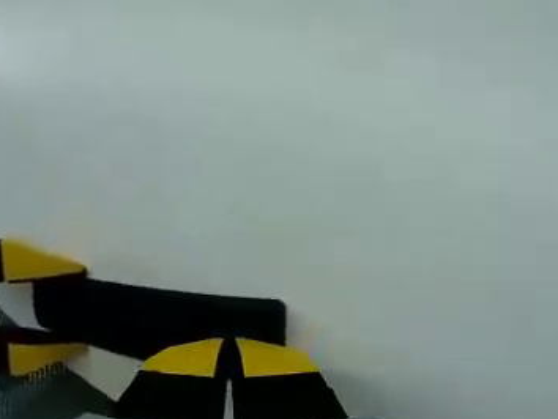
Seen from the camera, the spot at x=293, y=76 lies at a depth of 13.7 centimetres.
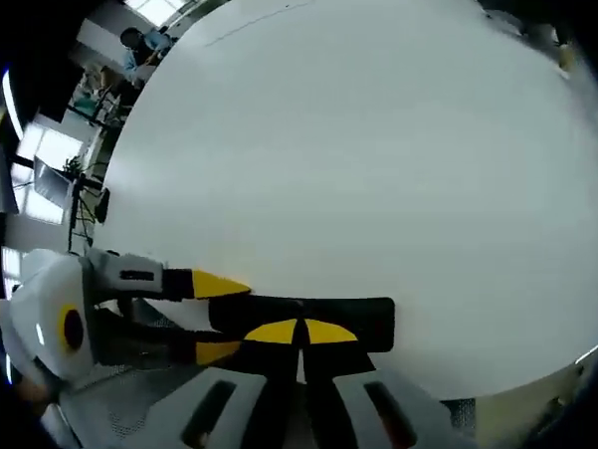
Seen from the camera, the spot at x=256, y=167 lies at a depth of 18.5 centimetres.
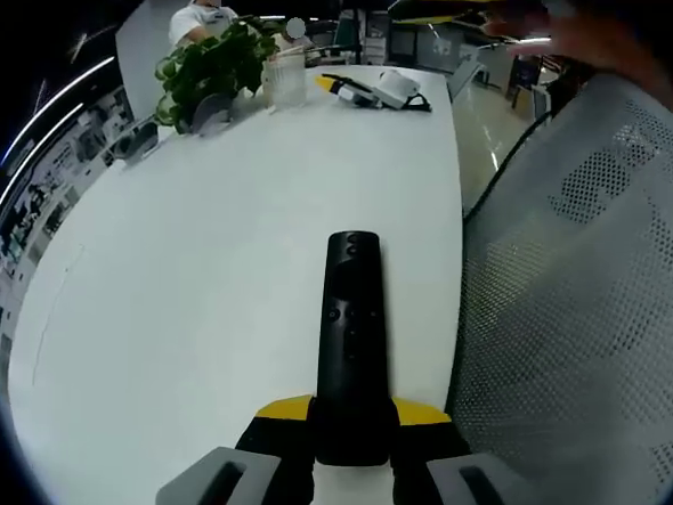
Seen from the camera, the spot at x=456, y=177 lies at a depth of 24.1 centimetres.
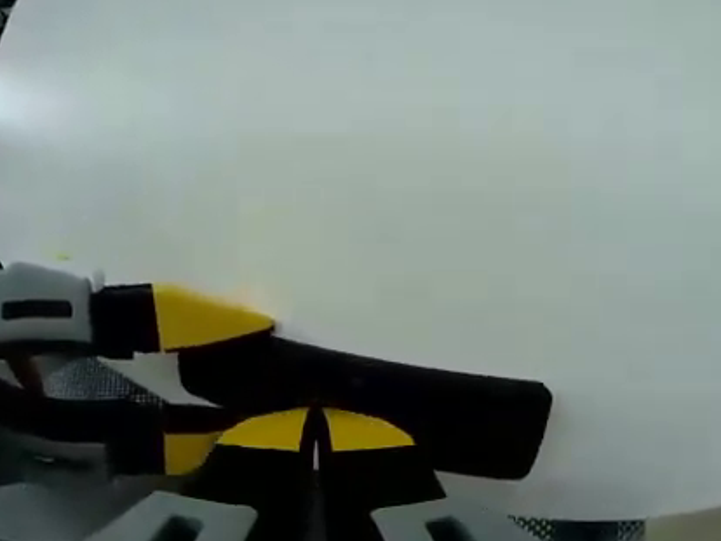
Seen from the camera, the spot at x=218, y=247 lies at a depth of 15.8 centimetres.
